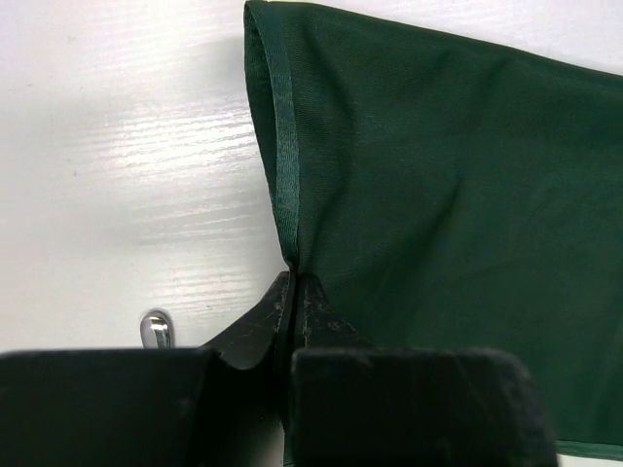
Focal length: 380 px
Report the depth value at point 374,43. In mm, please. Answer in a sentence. Seen from the camera, point 374,43 lies at a depth of 183 millimeters.
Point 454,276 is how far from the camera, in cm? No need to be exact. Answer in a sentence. Point 454,276 appears at a camera distance of 22 centimeters.
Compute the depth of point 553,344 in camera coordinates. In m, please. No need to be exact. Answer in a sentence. Point 553,344 sits 0.23 meters from the camera.
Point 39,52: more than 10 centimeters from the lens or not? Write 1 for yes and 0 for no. 1
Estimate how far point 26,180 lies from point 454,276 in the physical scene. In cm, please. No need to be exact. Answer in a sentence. In the real scene, point 454,276 and point 26,180 are separated by 24 centimeters, point to point.
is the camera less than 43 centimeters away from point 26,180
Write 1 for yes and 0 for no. 1
